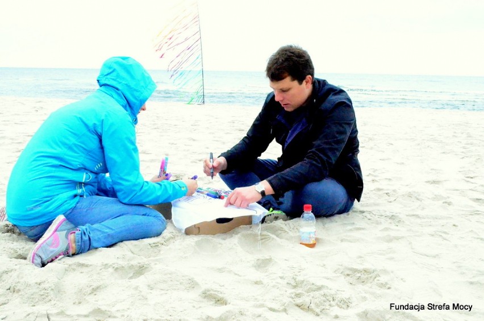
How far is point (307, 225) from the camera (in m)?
2.744
